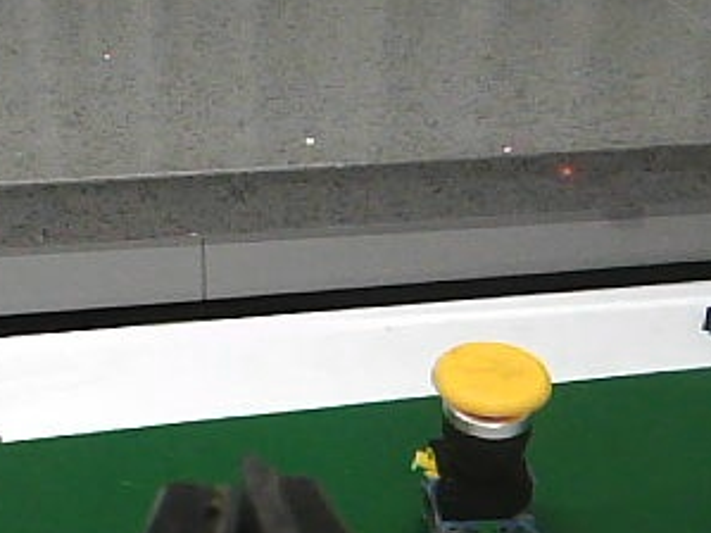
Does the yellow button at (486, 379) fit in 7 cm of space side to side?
Yes
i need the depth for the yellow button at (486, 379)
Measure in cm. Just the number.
37.6
